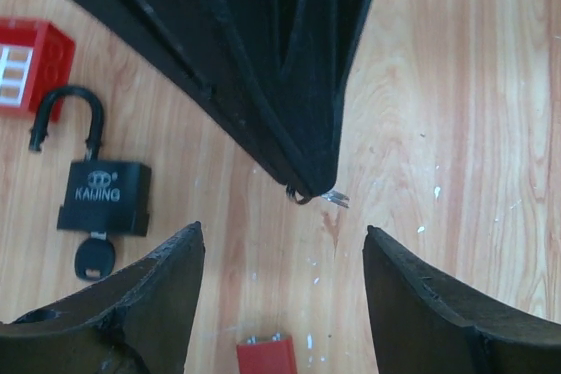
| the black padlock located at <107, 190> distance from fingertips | 0.17 metres |
